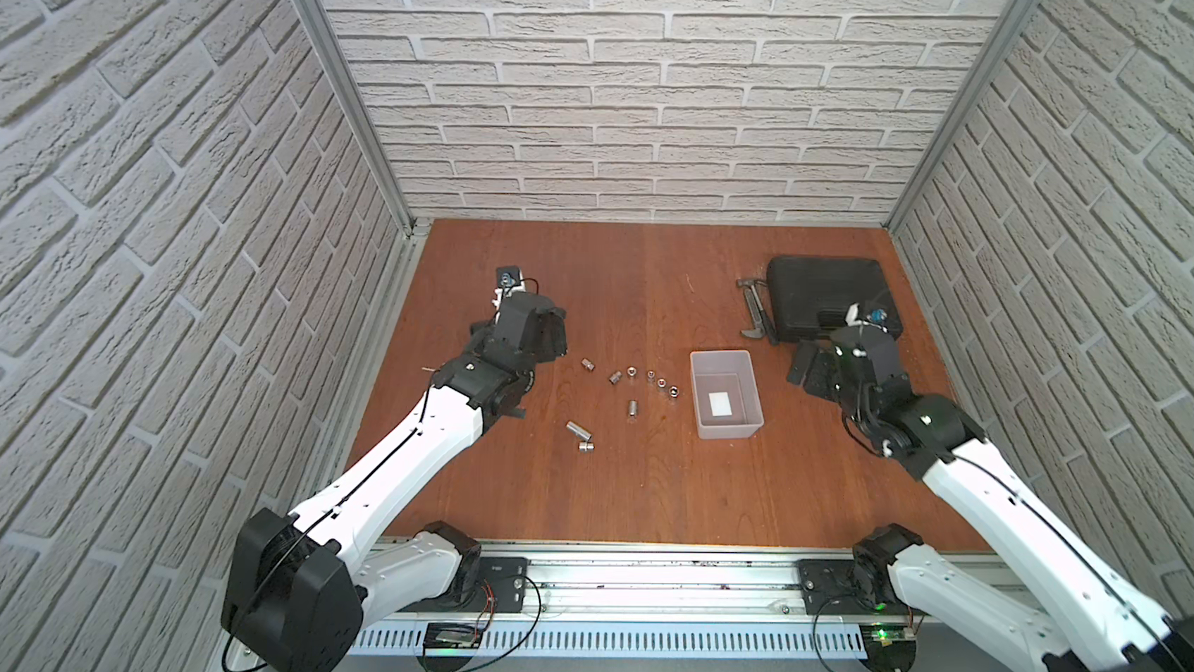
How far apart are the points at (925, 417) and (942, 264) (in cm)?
68.8
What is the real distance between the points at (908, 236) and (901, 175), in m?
0.154
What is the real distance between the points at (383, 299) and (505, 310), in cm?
66.9
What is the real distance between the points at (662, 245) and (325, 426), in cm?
77.7
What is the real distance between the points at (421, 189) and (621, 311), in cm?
55.6
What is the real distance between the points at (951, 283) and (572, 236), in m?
0.824
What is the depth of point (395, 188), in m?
1.168
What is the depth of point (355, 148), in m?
1.052
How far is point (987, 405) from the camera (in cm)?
95.2
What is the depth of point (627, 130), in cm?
107.6
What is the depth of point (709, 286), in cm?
111.6
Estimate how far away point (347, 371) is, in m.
1.028
